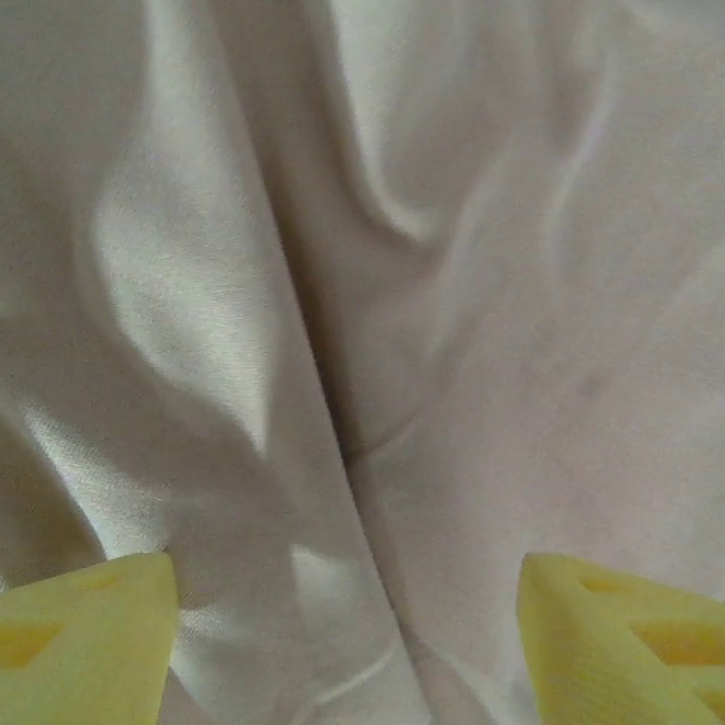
Along where the gripper points, the separation between its tips and the cloth seen at (346,302) is 2.9 centimeters.
The gripper, to aim squarely at the cloth seen at (346,302), must move in the image up.
